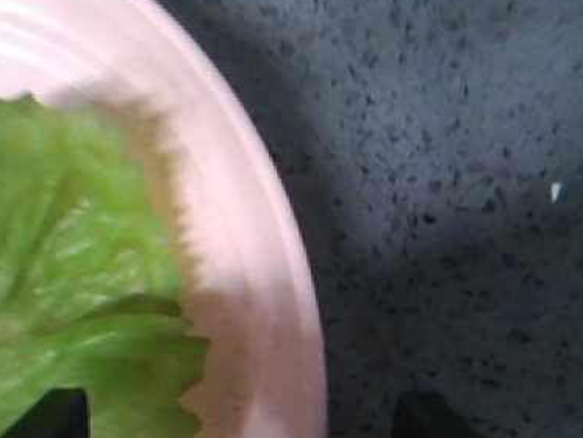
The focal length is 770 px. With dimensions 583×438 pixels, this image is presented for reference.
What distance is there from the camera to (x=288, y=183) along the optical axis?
6.20 inches

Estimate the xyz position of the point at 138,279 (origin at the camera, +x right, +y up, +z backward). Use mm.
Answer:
(-29, -12, -147)

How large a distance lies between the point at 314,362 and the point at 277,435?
0.02m

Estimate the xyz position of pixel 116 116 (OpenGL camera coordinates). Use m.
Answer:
(-0.034, 0.020, -0.149)

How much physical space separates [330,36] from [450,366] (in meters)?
0.07

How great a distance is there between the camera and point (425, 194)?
154mm

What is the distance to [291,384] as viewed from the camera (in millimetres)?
132

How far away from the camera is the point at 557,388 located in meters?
0.15

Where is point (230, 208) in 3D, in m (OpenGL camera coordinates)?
(-0.011, 0.002, -0.140)

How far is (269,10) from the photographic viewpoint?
0.16 m

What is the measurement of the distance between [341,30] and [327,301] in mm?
55

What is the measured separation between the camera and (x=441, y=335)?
150 mm

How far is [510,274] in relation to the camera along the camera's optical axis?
0.495ft

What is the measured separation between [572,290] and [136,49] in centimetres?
9.3

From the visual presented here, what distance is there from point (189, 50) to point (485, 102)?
5.9cm

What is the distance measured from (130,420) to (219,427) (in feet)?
0.06

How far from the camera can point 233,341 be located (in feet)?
0.47

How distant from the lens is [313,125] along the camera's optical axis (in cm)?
15.9
